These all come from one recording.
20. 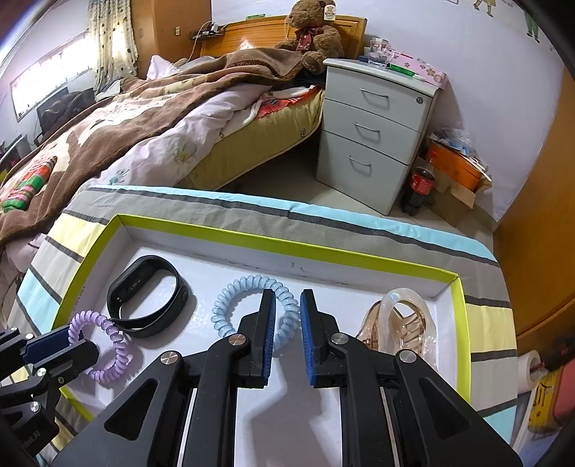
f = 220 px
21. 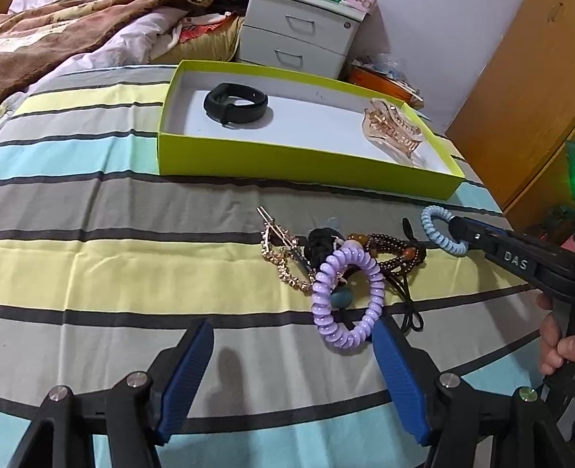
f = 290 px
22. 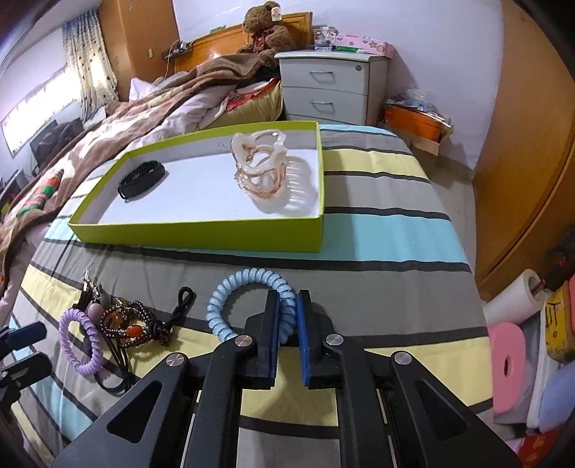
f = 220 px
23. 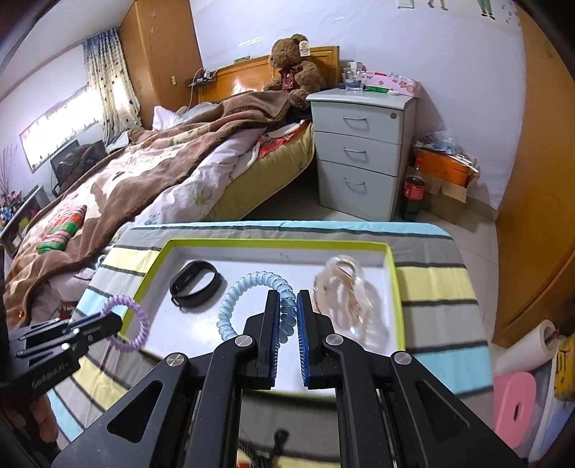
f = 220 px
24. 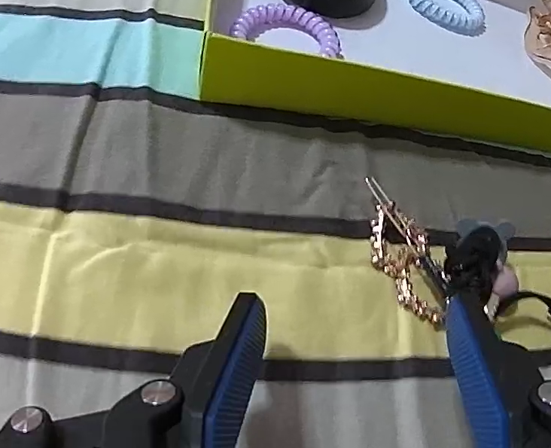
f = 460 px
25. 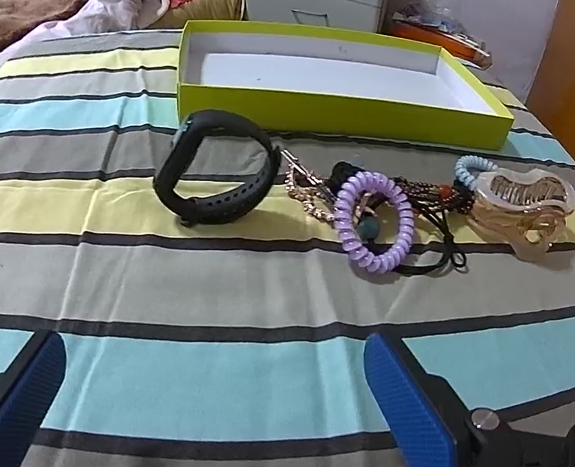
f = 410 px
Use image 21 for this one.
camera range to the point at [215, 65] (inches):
10.4
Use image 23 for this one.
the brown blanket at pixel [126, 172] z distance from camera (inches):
30.2
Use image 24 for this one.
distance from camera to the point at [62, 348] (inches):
5.1
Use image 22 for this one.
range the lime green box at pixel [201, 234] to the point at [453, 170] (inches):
56.1
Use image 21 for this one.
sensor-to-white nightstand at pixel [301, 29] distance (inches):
32.4
